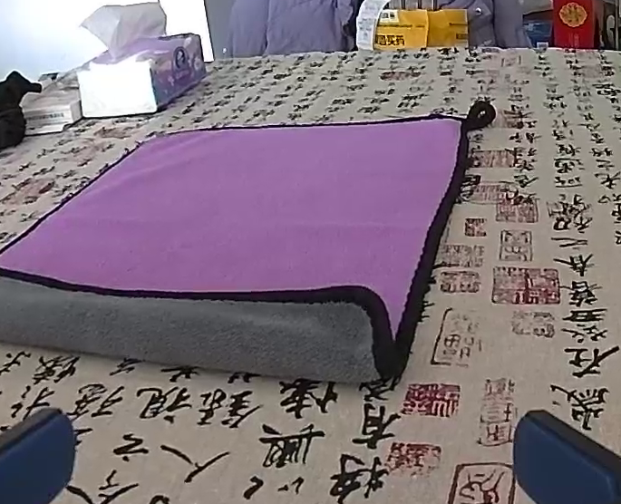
Can you tell if the spot at pixel 431,120 is more than 90 centimetres away from the camera? no
distance camera the spot at pixel 76,98 74 centimetres
Depth reading at the spot at pixel 288,115? 64 centimetres
Quick check: how far is the spot at pixel 468,352 from the spot at pixel 398,14? 80 centimetres
Tell me: the spot at pixel 468,352 or the spot at pixel 422,228, which is nearer the camera? the spot at pixel 468,352
What is the depth value of the spot at pixel 398,14? 98 centimetres
